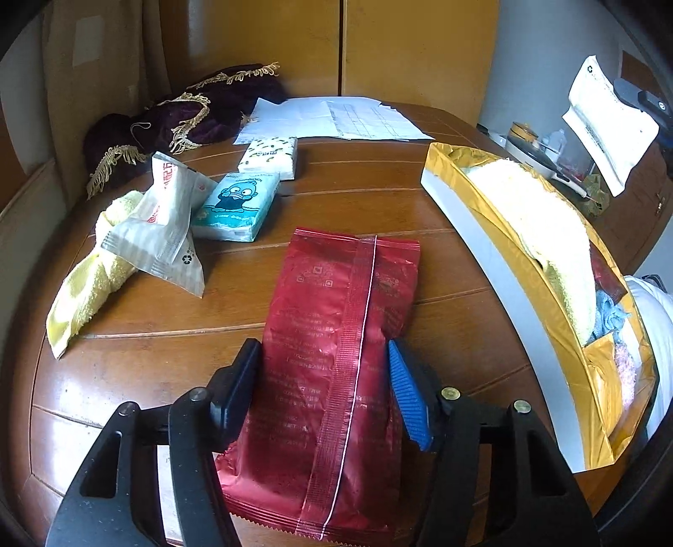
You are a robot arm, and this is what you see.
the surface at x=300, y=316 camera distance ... 129 millimeters
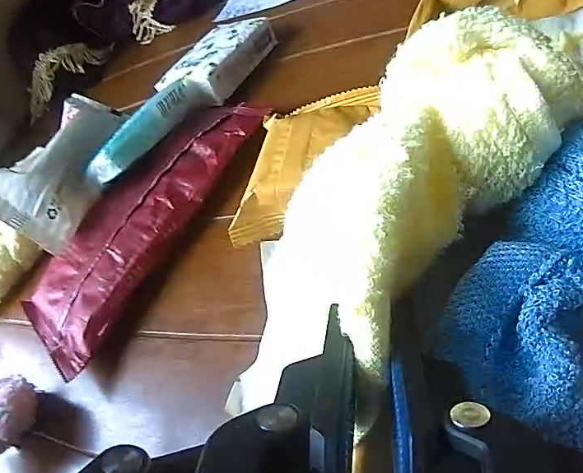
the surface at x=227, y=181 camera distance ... 264 millimeters
